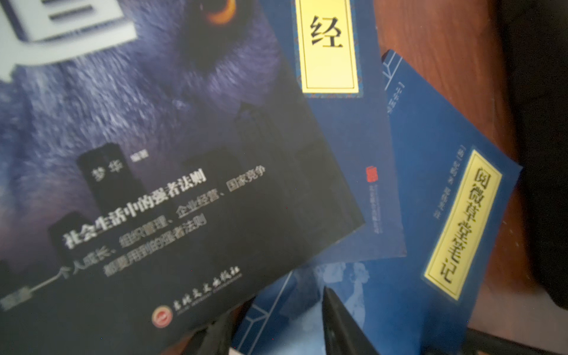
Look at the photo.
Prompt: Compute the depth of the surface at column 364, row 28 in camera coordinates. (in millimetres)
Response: 119 millimetres

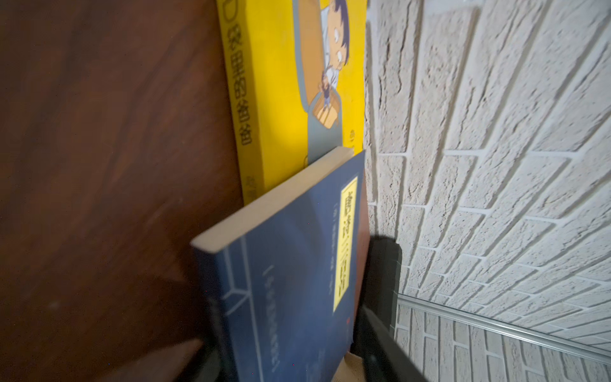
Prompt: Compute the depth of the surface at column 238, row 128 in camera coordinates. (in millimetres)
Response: 83 millimetres

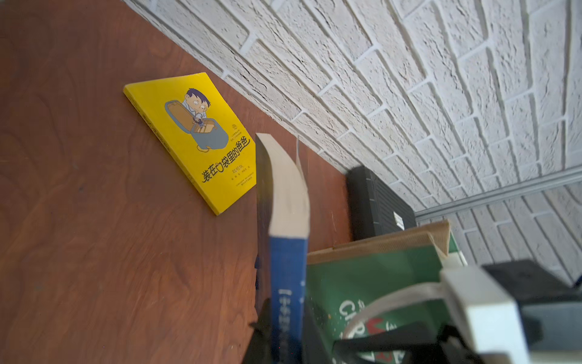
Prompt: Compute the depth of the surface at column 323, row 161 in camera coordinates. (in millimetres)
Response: 609 millimetres

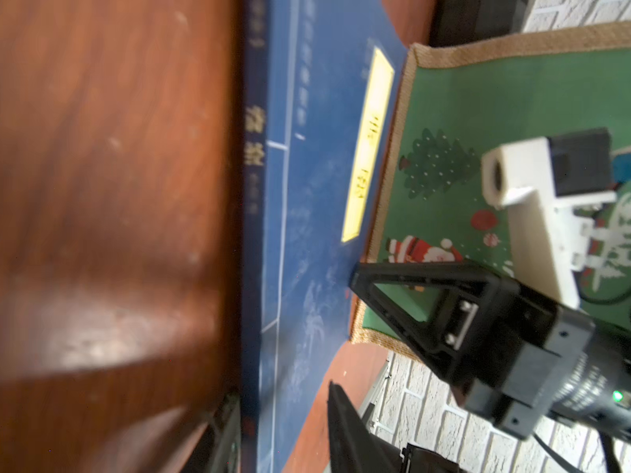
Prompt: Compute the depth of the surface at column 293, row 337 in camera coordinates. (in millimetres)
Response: 118 millimetres

